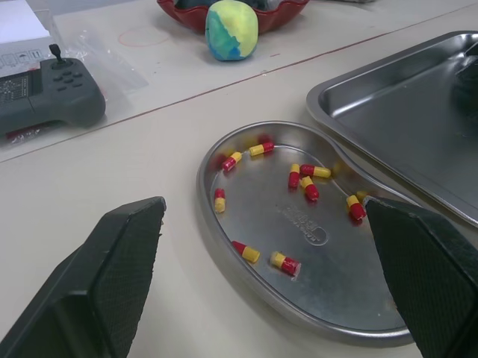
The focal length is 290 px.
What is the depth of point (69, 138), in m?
0.272
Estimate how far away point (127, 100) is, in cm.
31.7
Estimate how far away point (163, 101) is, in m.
0.313
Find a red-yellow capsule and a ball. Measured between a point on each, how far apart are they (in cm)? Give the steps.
Red-yellow capsule: at (357, 212), depth ~ 19.8 cm
Ball: at (231, 20), depth ~ 33.2 cm
Difference in the image plane ~ 22.4 cm
Depth difference = 33.2 - 19.8 = 13.4 cm
Straight-line distance = sqrt(difference in the image plane**2 + depth difference**2) = sqrt(22.4**2 + 13.4**2) = 26.1 cm
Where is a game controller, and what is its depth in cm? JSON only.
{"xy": [60, 91], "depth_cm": 25.3}
